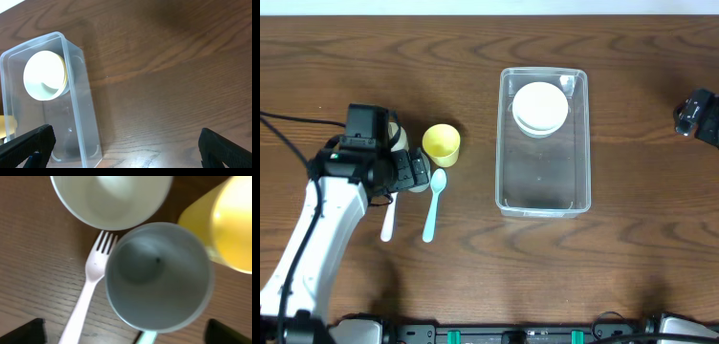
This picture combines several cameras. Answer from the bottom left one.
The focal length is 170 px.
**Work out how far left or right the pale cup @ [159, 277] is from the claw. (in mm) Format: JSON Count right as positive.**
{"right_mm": 43}

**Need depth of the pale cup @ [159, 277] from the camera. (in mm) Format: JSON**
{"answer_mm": 199}

